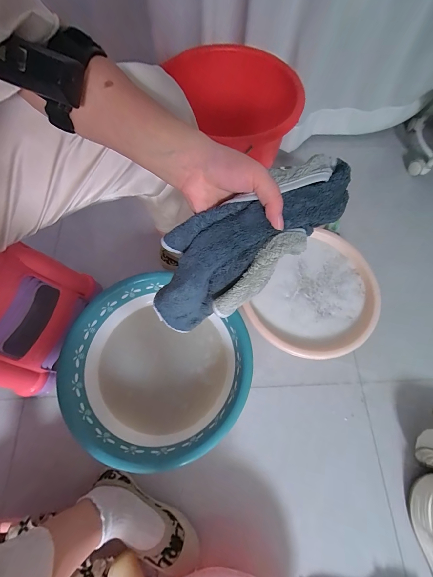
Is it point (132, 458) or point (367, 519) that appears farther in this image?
point (367, 519)

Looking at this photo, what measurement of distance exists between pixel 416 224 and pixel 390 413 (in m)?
0.706

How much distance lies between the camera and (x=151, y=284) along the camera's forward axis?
0.589m

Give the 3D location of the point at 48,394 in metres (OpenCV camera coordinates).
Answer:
(-0.390, 0.246, 0.607)

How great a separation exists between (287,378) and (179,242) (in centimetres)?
47.7

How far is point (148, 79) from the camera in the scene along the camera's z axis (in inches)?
11.88

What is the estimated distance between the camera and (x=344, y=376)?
632 millimetres

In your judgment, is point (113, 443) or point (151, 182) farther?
point (113, 443)

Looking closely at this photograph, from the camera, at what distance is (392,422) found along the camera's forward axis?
23.38 inches

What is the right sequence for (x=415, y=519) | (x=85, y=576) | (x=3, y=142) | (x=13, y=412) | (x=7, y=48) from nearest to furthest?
(x=7, y=48) → (x=3, y=142) → (x=85, y=576) → (x=415, y=519) → (x=13, y=412)

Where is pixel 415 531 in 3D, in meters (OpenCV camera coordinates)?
(0.392, 0.479, 0.514)

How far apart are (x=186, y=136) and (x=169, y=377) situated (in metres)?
0.493

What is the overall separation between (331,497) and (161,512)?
350 millimetres

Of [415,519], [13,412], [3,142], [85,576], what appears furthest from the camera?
[13,412]

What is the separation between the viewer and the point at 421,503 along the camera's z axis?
0.517 meters

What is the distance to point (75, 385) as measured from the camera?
1.671 feet

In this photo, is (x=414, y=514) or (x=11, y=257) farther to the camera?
(x=414, y=514)

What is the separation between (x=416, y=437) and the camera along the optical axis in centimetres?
57.7

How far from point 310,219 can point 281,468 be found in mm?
566

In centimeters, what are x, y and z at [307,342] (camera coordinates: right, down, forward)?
(19.7, 11.6, 56.5)

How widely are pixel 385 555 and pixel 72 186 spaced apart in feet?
2.807

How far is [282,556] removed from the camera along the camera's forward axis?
0.515 metres

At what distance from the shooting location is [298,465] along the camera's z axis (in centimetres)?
58.1
